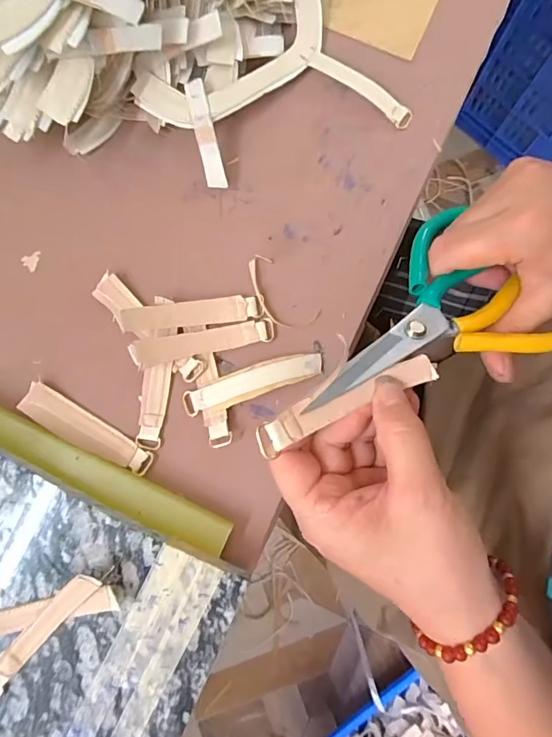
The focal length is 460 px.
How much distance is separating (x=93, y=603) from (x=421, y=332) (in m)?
0.234

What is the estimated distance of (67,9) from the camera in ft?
0.804

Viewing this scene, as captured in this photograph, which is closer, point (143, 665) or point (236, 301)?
point (143, 665)

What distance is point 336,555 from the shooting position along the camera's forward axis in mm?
215

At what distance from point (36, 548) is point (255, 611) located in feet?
2.652

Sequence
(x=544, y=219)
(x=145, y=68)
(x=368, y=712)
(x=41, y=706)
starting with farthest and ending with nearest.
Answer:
1. (x=368, y=712)
2. (x=145, y=68)
3. (x=41, y=706)
4. (x=544, y=219)

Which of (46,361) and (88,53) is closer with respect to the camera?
(88,53)

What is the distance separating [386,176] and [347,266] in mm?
75

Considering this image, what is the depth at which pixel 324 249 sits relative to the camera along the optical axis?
1.086 feet

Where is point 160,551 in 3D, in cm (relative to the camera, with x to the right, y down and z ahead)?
(-6.8, 10.7, 27.1)

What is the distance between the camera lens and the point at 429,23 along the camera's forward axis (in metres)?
0.354

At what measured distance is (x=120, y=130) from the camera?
1.135 feet

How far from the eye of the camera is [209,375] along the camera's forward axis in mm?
316

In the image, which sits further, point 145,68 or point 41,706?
point 145,68

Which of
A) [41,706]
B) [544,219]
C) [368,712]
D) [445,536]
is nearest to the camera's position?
[445,536]

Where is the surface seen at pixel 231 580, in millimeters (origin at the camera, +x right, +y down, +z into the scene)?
(-26, 122, 270)

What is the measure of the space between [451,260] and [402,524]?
0.141m

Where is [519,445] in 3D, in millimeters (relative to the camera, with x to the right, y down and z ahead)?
(158, 50, 303)

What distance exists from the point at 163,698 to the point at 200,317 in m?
0.226

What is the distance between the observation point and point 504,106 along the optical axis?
96.6 cm

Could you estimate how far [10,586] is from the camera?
0.267m

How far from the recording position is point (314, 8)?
336mm

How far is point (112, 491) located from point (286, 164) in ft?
0.852
